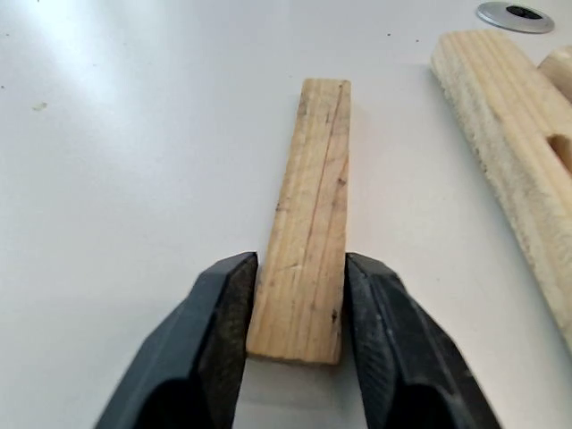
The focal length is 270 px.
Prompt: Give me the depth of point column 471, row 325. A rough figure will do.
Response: 4 in

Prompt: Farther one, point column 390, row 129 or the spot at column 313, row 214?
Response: Point column 390, row 129

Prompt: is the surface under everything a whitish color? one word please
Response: yes

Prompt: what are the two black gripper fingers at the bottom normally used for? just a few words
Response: grasping and holding objects

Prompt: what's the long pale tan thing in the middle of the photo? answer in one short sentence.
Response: it's a rectangular bar of wood.

